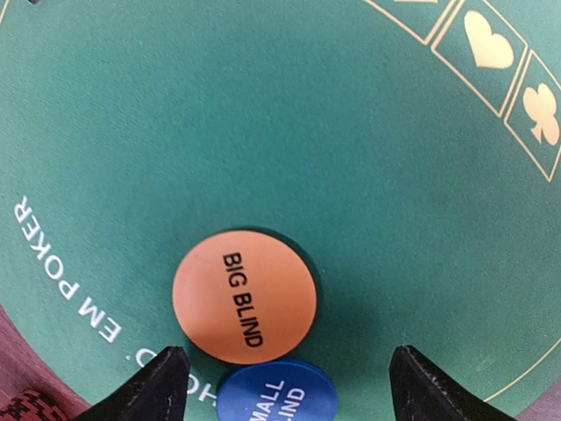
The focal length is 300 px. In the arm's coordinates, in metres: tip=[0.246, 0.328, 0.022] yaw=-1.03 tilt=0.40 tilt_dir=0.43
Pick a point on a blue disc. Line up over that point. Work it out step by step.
Blue disc: pixel (285, 389)
Where the gripper would land: (288, 360)
Error right in the picture ~ -0.002 m
Error up in the picture ~ -0.014 m
Picture right, in the arm's axes = (cos(yaw), sin(yaw)) = (cos(-1.03), sin(-1.03)) = (0.515, -0.857)
Picture up, in the arm's axes = (-sin(yaw), cos(yaw)) = (0.857, 0.515)
Move = error right * picture right + error up * picture up = -0.002 * (0.515, -0.857) + (-0.014) * (0.857, 0.515) = (-0.013, -0.005) m
New position = tip + move = (0.246, 0.328) + (-0.013, -0.005) = (0.233, 0.323) m
Distance to move = sqrt((-0.013)**2 + (-0.005)**2) = 0.014 m
Lined up already (within 0.02 m)? 0.014 < 0.02, so yes
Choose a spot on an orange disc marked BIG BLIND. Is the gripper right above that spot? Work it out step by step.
Orange disc marked BIG BLIND: pixel (246, 300)
Where the gripper would land: (288, 360)
Error right in the picture ~ -0.013 m
Error up in the picture ~ 0.024 m
Picture right, in the arm's axes = (cos(yaw), sin(yaw)) = (cos(-1.03), sin(-1.03)) = (0.515, -0.857)
Picture up, in the arm's axes = (-sin(yaw), cos(yaw)) = (0.857, 0.515)
Move = error right * picture right + error up * picture up = -0.013 * (0.515, -0.857) + 0.024 * (0.857, 0.515) = (0.014, 0.024) m
New position = tip + move = (0.246, 0.328) + (0.014, 0.024) = (0.260, 0.352) m
Distance to move = sqrt(0.014**2 + 0.024**2) = 0.028 m
Lined up (within 0.02 m)? 0.028 >= 0.02, so no
